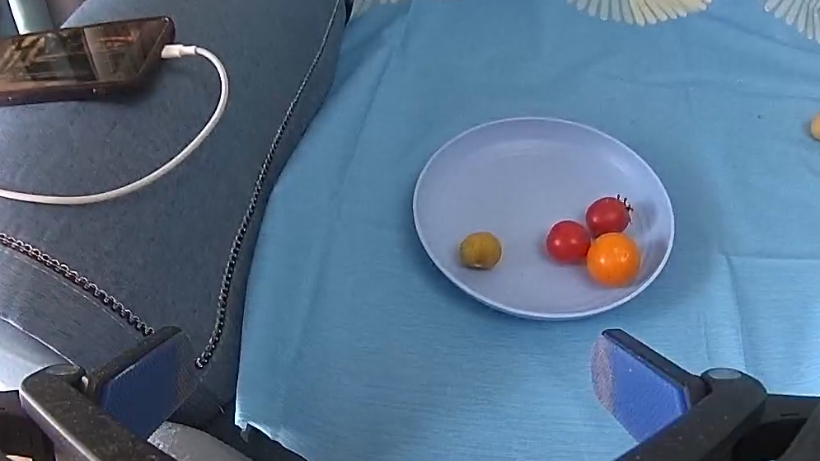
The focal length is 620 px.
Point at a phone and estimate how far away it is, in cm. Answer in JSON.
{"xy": [109, 57], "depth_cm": 35.8}
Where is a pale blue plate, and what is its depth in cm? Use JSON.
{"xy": [512, 176], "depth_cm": 48.3}
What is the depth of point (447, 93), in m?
0.565
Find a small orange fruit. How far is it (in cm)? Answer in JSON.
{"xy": [612, 258], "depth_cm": 39.4}
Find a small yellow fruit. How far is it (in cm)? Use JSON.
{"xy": [480, 251], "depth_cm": 41.8}
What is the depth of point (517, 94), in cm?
56.3
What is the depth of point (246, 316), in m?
0.365
